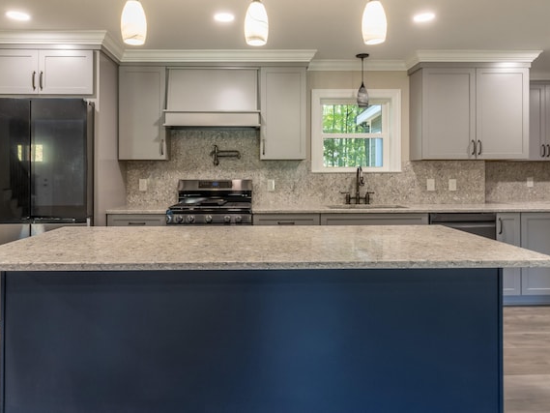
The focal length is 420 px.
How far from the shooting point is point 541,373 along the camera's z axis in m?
2.47

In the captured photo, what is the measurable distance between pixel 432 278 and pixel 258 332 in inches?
27.3

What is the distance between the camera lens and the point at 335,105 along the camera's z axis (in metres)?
4.40

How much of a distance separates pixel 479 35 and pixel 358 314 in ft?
9.83

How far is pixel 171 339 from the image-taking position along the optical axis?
157cm

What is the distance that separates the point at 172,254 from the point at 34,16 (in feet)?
8.75

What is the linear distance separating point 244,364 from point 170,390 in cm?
29

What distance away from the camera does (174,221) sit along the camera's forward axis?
3619 mm

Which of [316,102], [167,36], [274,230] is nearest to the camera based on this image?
[274,230]

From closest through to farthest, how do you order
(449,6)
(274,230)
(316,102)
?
(274,230) < (449,6) < (316,102)

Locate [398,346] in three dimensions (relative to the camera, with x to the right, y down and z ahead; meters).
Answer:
(0.47, 0.54, 1.59)

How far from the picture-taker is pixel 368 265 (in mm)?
1351

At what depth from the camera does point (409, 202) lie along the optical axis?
433cm

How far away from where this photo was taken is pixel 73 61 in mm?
3465

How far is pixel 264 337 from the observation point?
5.19 ft

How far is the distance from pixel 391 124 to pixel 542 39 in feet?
4.80

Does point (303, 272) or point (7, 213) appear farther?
point (7, 213)

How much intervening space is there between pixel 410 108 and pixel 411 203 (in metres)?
0.98

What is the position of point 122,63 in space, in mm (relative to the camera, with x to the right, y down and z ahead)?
(-1422, -1333, 3912)

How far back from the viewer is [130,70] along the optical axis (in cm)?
393

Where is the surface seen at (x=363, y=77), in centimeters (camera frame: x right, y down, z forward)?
(92, -132, 428)

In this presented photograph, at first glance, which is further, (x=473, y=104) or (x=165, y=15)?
(x=473, y=104)

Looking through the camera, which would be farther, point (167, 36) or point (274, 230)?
point (167, 36)
